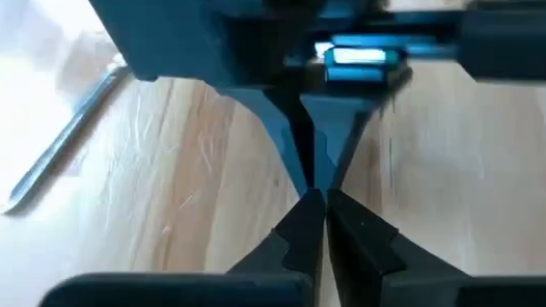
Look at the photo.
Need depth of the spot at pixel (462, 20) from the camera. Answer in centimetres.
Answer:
About 10.6 centimetres.
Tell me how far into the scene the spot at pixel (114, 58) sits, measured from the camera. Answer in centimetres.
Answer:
Estimated at 23.3 centimetres.
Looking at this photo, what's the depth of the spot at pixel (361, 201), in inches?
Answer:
6.6 inches, roughly.
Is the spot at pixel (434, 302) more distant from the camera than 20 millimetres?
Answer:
yes
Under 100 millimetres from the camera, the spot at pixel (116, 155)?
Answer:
no
